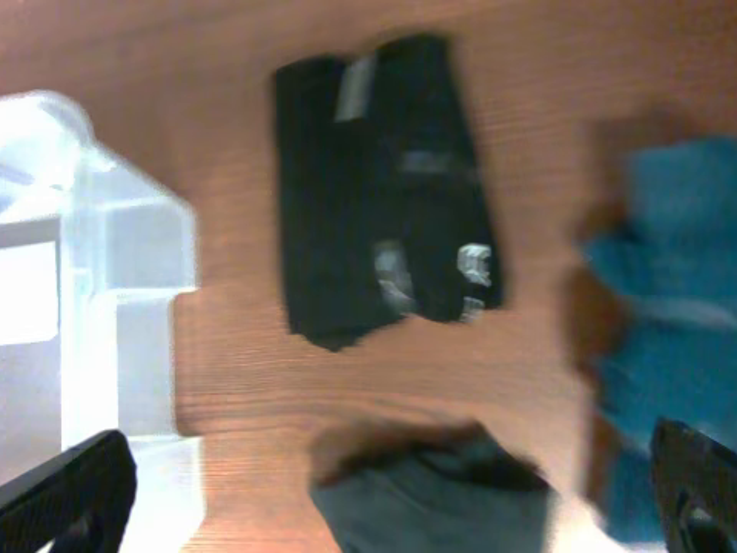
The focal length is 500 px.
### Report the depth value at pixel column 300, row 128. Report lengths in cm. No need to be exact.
33 centimeters

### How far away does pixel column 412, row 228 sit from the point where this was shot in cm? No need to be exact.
29 centimeters

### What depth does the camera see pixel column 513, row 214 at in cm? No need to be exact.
33 centimeters

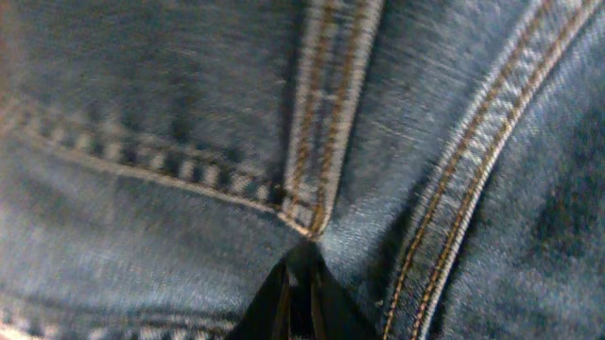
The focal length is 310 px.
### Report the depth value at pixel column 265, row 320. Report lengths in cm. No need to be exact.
6 centimeters

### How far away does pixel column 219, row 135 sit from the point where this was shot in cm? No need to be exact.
10 centimeters

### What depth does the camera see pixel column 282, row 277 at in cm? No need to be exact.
8 centimeters

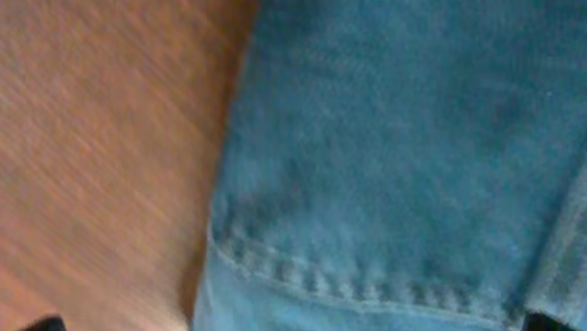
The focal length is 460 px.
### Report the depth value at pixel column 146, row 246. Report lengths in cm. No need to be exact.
17 centimeters

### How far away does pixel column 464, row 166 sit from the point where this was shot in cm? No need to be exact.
11 centimeters

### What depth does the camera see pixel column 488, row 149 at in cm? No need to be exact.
11 centimeters

